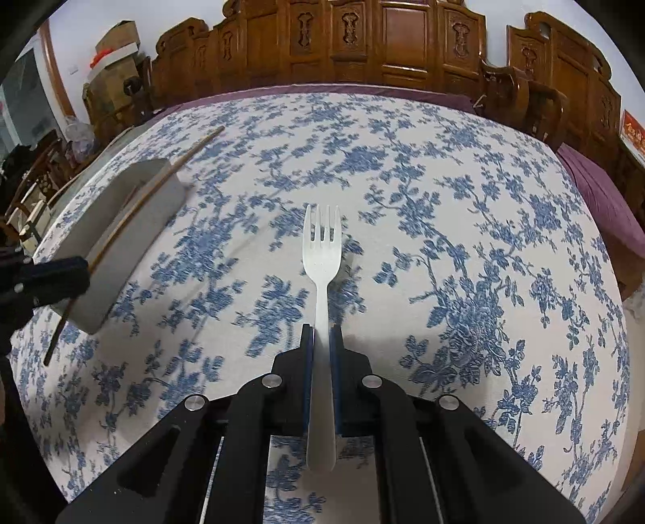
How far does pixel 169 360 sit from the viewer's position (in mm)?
148

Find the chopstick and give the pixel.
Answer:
(133, 213)

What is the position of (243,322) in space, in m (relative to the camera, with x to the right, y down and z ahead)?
(-0.053, 0.034, 0.162)

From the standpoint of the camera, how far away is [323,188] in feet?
0.770

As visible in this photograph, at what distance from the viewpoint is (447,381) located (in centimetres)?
12.5

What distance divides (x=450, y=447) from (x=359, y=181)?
0.768 feet

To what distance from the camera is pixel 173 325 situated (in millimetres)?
165

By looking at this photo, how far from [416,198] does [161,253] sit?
0.255m

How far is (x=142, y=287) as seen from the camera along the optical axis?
18.9cm

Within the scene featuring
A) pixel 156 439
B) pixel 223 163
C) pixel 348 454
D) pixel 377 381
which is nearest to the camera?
pixel 156 439

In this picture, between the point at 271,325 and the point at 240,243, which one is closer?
the point at 271,325

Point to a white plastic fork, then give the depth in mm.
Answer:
[321,246], 159 mm

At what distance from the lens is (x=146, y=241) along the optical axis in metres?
0.213

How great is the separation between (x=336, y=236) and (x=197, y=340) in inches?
4.81

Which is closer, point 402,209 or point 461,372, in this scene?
point 461,372

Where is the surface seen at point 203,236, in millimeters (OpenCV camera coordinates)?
(-112, -34, 216)

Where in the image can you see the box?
(117,241)

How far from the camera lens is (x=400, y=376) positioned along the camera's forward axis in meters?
0.132

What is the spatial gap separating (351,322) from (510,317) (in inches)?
4.71

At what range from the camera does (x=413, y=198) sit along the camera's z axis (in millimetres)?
216
